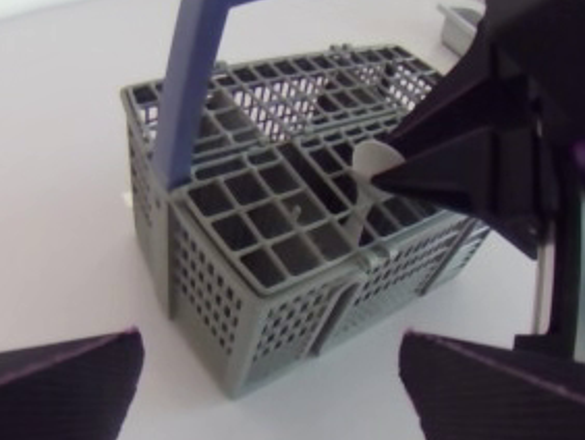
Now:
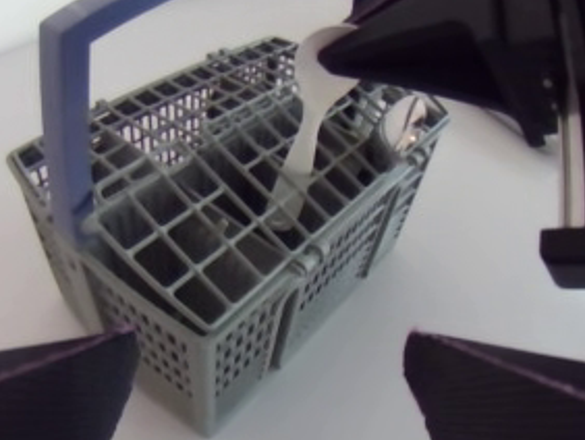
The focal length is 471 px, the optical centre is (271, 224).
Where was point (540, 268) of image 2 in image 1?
hidden
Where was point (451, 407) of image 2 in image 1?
on the gripper
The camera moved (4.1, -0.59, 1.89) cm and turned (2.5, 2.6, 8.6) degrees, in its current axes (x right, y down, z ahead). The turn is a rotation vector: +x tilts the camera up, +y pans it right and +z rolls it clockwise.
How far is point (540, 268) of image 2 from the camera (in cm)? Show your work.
Match in image 1: hidden, so can't triangulate
Estimated depth: about 35.9 cm
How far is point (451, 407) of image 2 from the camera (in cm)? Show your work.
Match in image 1: it moves with the camera, so can't triangulate
Estimated depth: about 8.4 cm
